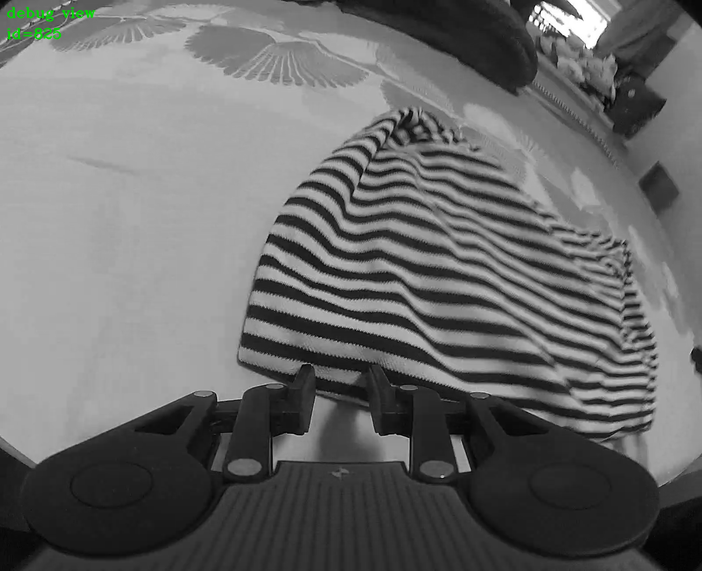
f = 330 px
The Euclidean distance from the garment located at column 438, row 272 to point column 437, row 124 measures 157mm.
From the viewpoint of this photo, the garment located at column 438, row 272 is 195mm away.
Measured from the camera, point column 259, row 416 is 82mm away.
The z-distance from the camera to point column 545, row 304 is 214mm.
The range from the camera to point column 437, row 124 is 261mm.
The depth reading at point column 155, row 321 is 160mm.
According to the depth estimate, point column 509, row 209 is 235mm from the camera.
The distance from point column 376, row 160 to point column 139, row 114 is 221mm.
